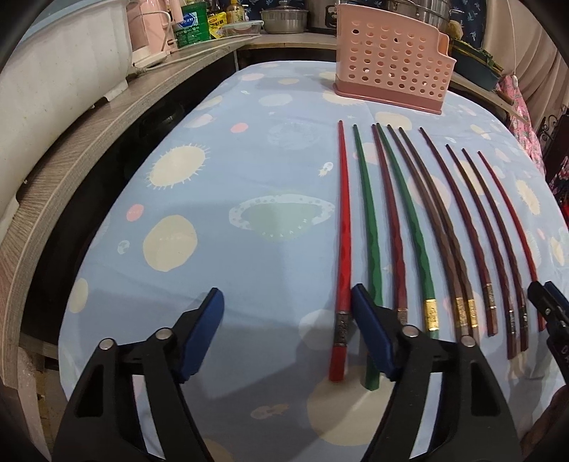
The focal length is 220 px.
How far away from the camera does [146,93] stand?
0.179 m

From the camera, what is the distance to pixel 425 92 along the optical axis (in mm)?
230

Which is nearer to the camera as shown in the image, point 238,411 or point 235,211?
point 238,411

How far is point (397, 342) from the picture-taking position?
0.220 ft

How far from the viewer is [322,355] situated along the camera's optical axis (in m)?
0.102

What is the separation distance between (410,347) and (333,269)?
0.072 metres

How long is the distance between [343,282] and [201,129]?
0.745 ft

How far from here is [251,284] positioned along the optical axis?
12.6cm

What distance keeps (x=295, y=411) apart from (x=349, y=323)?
0.189 feet

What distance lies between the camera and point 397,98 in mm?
249

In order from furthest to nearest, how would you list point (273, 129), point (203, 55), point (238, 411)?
point (203, 55) > point (273, 129) > point (238, 411)

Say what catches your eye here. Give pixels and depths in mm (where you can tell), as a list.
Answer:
- pink perforated utensil basket [391, 71]: 217 mm
- white bin [53, 71]
- blue spotted tablecloth [248, 160]: 188 mm
- wooden counter [71, 160]

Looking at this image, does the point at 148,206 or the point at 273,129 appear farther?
the point at 273,129

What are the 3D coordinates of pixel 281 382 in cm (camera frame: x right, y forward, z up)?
(-0.2, 9.5, -8.0)

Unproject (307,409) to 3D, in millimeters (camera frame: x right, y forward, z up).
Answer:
(11, 85, -93)

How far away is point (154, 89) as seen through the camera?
188 mm

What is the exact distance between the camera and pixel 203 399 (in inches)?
3.44

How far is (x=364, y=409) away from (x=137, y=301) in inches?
6.15
